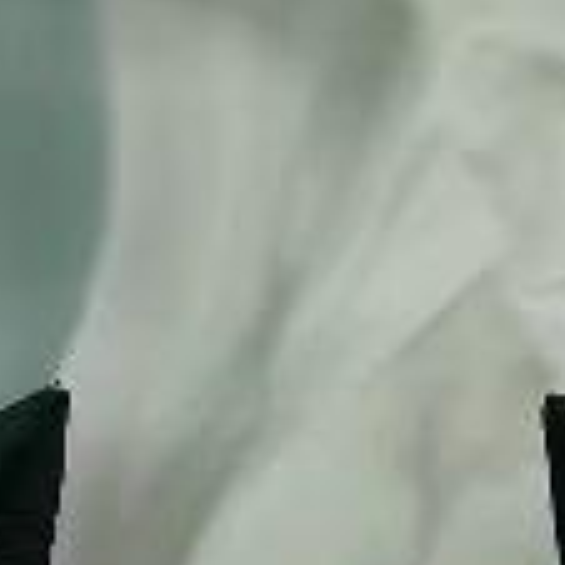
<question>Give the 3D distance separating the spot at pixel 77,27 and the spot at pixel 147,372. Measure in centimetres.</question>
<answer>7.6 centimetres</answer>
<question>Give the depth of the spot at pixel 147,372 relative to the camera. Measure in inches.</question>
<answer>9.9 inches</answer>
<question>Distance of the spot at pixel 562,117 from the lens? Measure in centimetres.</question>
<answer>26.3 centimetres</answer>
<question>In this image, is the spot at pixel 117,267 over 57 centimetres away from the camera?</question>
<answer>No</answer>
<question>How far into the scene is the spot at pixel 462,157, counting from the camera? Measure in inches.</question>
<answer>10.1 inches</answer>
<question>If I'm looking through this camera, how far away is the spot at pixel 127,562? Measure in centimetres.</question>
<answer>27.5 centimetres</answer>
